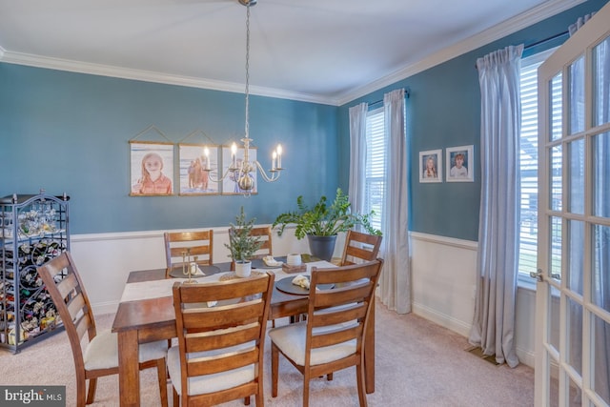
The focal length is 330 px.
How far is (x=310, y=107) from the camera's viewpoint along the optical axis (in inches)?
184

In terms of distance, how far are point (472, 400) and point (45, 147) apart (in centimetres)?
434

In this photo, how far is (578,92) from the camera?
1.43 metres

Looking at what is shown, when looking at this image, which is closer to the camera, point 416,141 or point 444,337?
point 444,337

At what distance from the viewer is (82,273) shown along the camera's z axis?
11.4ft

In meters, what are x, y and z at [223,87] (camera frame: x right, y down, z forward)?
(-1.01, -1.45, 4.06)

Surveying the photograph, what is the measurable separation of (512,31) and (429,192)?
4.98 feet

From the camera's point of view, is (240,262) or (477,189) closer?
(240,262)

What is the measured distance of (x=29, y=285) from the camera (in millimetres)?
2840

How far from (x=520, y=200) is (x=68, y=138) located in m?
4.29

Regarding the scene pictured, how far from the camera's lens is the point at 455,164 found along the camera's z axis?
10.1 feet

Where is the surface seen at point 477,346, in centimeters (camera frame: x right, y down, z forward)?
(148, 123, 280)

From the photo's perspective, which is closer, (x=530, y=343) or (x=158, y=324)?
(x=158, y=324)

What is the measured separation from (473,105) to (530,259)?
1389 mm

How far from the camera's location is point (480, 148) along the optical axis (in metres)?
2.79

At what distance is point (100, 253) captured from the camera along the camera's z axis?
3537 millimetres

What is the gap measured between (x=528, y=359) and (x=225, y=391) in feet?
7.60

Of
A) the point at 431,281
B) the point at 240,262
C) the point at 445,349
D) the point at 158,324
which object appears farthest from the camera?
the point at 431,281

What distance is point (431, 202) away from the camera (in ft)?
11.0

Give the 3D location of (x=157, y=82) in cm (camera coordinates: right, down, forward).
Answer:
(-169, -139, 375)

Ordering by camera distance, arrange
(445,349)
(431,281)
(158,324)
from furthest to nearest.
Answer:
(431,281)
(445,349)
(158,324)

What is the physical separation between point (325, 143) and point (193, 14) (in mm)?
2628

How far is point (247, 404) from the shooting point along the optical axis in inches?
80.2
